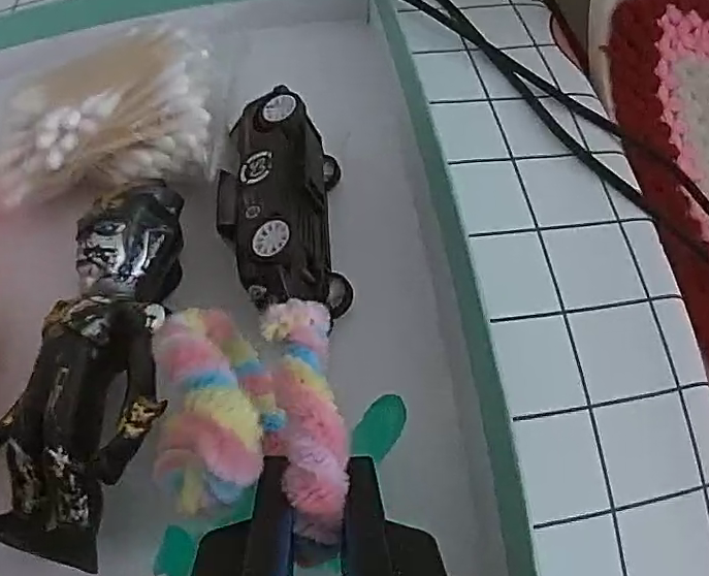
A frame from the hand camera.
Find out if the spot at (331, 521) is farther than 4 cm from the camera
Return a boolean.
True
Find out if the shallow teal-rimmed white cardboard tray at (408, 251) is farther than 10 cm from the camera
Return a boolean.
True
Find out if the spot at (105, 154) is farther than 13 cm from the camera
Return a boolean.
True
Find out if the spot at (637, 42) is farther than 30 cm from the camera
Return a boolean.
False
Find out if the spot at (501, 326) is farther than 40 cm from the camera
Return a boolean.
False
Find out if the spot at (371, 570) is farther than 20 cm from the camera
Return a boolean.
False
